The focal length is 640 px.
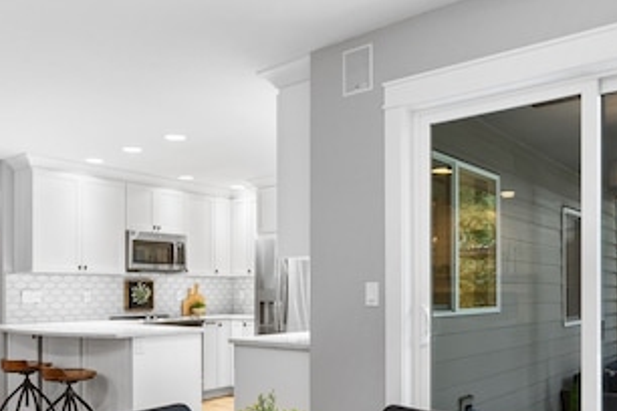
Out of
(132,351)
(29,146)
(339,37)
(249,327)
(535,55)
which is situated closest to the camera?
(535,55)

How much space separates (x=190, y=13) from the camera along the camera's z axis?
3.02 m

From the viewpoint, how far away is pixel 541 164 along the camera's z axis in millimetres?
2867

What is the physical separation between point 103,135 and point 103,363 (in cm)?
184

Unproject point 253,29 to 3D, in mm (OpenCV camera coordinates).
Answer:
(-273, -837, 3199)

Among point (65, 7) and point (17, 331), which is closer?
point (65, 7)

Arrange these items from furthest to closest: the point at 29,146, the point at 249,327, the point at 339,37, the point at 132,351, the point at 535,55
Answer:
the point at 249,327, the point at 29,146, the point at 132,351, the point at 339,37, the point at 535,55

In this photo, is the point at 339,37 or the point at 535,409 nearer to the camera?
the point at 535,409

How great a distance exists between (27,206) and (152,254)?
144 centimetres

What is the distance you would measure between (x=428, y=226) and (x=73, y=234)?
429cm

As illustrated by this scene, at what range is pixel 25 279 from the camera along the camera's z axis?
610 cm

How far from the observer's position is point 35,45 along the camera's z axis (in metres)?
3.35

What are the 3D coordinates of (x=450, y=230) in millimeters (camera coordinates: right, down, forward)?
(682, 132, 3095)

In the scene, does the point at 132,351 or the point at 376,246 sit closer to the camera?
the point at 376,246

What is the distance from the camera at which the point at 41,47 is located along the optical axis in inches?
133

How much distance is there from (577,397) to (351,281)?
114 cm

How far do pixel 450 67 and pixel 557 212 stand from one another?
31.2 inches

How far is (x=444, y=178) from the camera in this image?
10.2ft

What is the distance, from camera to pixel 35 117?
4.68 meters

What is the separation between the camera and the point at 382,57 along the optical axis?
10.5 feet

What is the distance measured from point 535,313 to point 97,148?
4126 millimetres

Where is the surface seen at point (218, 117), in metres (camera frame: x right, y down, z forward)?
(-0.66, -0.62, 4.77)

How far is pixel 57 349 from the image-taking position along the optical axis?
16.8 feet
